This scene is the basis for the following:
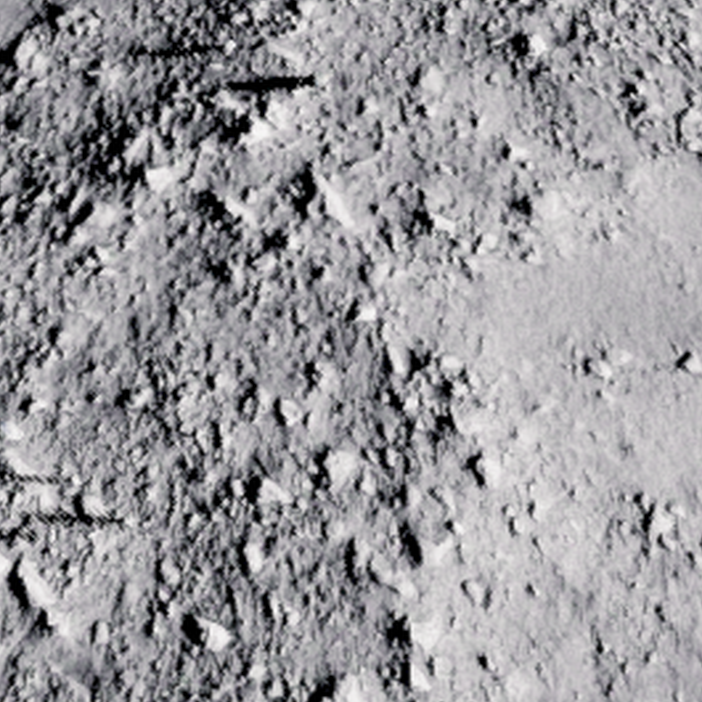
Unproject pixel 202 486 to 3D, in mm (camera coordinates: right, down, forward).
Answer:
(-300, 255, 1694)

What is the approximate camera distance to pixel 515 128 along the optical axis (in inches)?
90.0

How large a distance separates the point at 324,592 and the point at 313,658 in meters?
0.11

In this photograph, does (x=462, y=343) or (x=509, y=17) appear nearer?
(x=462, y=343)

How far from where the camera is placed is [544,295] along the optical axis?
79.5 inches

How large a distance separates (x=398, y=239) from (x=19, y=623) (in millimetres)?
1156

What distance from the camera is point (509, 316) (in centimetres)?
198

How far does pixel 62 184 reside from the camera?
2.03 meters

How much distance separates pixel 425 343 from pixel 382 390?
0.16 metres

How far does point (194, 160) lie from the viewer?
2114mm

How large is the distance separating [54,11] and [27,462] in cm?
144

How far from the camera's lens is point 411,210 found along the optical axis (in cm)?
210

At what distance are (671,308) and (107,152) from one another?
4.63 ft

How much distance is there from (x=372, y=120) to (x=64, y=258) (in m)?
0.90

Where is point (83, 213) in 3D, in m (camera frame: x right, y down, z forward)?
(-0.66, -0.34, 1.99)

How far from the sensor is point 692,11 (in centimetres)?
264

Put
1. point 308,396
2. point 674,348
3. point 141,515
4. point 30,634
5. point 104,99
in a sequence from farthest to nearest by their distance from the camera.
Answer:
1. point 104,99
2. point 674,348
3. point 308,396
4. point 141,515
5. point 30,634

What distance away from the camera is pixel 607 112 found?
2.36 meters

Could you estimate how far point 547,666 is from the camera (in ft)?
5.32

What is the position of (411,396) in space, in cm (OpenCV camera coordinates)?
(12, 8, 185)

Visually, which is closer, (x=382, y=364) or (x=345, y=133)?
(x=382, y=364)

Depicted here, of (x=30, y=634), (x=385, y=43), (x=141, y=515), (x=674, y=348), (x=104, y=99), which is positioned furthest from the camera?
(x=385, y=43)

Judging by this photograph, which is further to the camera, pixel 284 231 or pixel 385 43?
pixel 385 43
